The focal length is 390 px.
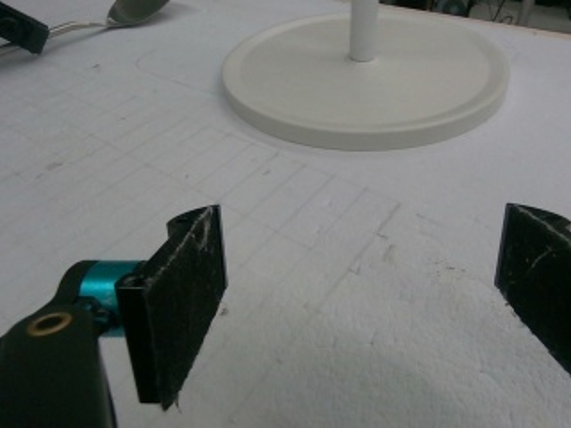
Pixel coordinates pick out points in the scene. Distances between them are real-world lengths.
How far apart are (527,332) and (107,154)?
0.23m

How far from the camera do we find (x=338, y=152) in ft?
0.72

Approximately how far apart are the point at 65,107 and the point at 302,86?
6.80 inches

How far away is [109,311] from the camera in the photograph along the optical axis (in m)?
0.08

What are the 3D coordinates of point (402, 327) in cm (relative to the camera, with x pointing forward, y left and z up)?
(13.9, -4.3, -4.2)

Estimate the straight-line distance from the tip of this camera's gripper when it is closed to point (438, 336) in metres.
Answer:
0.06

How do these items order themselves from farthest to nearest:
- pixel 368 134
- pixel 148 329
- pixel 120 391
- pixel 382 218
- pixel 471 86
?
pixel 471 86
pixel 368 134
pixel 382 218
pixel 120 391
pixel 148 329

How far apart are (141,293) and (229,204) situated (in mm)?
132

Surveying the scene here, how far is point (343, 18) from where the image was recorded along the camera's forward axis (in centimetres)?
34.9

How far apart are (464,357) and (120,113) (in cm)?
26.0

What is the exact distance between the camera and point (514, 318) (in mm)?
136

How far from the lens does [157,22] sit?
41.7 centimetres

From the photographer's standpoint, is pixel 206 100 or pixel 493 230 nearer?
pixel 493 230

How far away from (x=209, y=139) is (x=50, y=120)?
0.401 ft

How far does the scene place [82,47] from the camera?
0.38m

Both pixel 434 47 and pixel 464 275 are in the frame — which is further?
pixel 434 47

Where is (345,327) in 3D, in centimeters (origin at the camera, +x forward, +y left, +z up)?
(14.2, -2.2, -4.2)

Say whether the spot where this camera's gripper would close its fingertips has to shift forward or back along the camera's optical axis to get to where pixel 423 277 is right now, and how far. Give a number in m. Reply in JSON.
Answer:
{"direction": "forward", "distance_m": 0.042}

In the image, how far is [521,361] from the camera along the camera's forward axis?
4.91 inches

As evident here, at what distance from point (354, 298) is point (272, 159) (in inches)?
4.00

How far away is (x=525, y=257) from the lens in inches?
3.30

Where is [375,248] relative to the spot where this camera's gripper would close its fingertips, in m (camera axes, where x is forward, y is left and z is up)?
(0.056, -0.020, -0.009)

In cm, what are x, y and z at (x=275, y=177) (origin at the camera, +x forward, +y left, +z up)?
(21.0, 0.5, 2.0)

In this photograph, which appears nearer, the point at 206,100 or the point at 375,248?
the point at 375,248

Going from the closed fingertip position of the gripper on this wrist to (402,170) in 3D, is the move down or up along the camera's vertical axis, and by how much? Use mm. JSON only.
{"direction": "up", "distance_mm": 30}

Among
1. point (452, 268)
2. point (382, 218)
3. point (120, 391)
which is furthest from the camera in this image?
point (382, 218)

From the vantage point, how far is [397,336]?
0.14m
